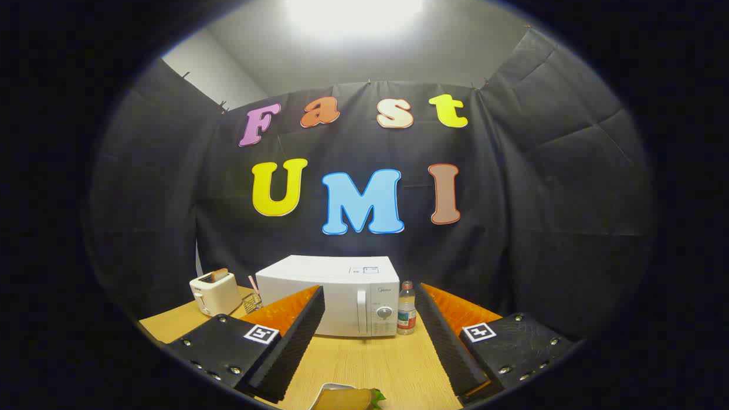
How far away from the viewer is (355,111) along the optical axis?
2.906 ft

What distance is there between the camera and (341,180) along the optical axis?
83.7cm

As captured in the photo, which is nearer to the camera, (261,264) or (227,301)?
(227,301)

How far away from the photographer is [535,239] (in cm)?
53.2

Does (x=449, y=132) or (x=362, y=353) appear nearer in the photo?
(x=362, y=353)

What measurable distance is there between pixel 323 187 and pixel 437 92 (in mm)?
882

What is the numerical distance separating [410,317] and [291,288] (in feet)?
1.11

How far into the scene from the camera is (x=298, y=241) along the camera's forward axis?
0.82 metres

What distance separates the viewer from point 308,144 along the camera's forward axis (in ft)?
2.90

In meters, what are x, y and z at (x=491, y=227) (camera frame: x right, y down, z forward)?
(0.561, 0.111, 0.711)

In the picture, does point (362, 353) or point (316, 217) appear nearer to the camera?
point (362, 353)

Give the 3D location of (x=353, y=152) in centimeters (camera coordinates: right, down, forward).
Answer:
(-5.2, -27.9, 85.4)

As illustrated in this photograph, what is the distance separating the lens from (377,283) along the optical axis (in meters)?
0.42

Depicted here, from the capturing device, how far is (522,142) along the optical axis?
23.64 inches

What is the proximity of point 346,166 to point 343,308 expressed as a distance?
0.66 m

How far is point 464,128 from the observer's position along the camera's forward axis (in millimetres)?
805

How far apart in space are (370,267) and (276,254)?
513 millimetres

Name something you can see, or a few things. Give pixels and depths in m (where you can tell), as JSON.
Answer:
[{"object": "clear drink bottle", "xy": [406, 307]}, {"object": "small wire basket", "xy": [253, 301]}, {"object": "white microwave", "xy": [337, 295], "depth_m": 0.428}, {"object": "wooden table", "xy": [366, 362]}, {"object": "vertical handle", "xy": [361, 312], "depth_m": 0.419}, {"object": "small grey plate", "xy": [338, 386]}]
